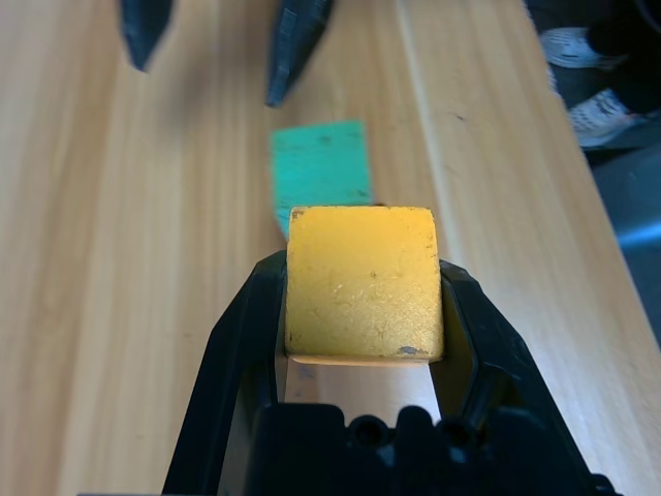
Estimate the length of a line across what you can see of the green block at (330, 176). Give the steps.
True span ≈ 3.9 cm
Endpoints: (273, 184), (369, 172)
Span in pixels = √((369 - 273)² + (184 - 172)²) = 97 px
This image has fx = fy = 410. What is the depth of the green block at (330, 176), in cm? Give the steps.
Depth = focal length × true span / span in pixels = 410 × 3.9 / 97 = 16.5 cm
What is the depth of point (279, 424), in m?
0.062
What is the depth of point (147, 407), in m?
0.214
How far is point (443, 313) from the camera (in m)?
0.101
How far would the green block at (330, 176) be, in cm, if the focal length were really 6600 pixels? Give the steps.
Depth = focal length × true span / span in pixels = 6600 × 3.9 / 97 = 265.4 cm
